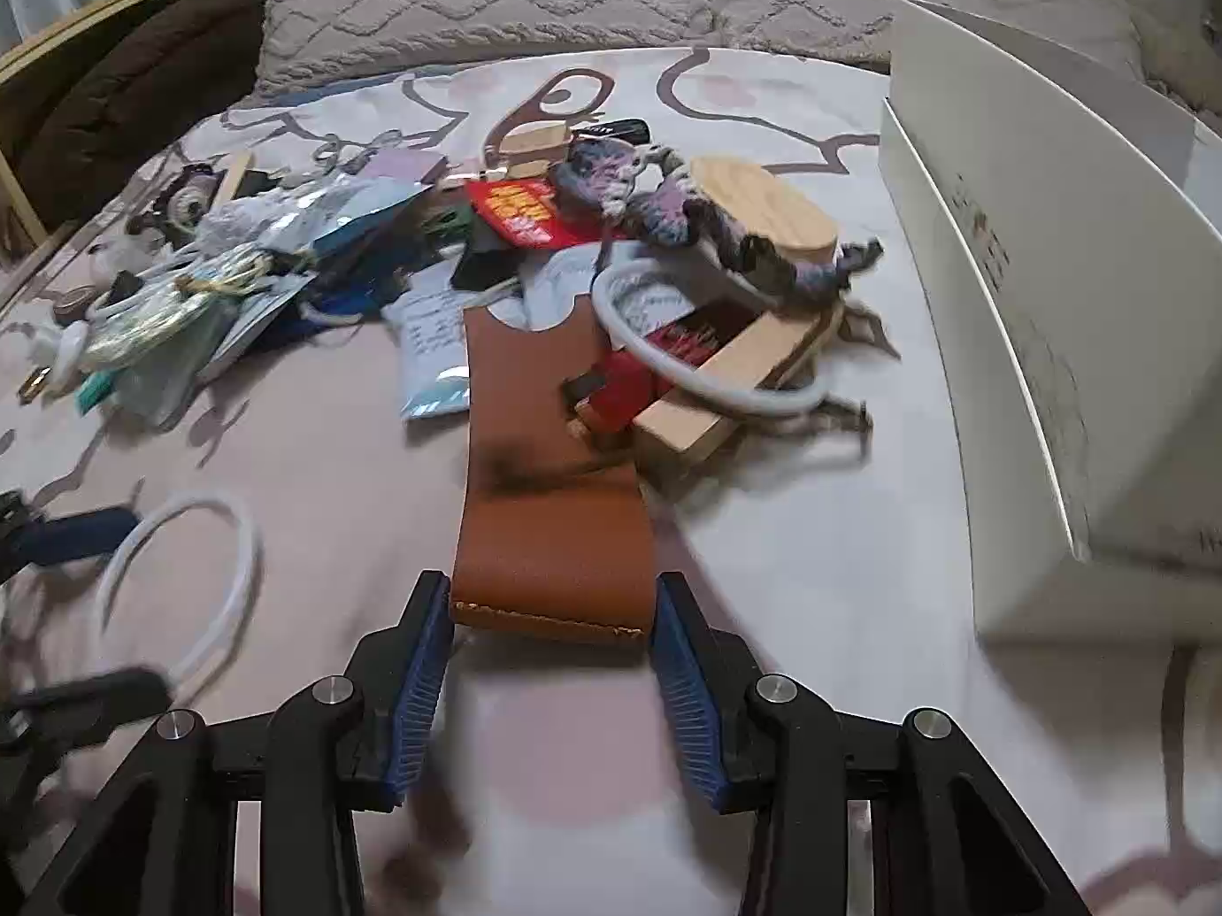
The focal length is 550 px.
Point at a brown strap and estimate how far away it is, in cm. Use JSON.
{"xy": [550, 558], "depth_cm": 11.5}
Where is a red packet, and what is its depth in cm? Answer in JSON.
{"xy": [521, 207], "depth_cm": 21.6}
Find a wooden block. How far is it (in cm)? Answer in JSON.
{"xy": [748, 191], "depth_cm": 20.7}
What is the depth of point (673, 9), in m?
0.483
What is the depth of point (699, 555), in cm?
13.6
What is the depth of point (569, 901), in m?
0.086
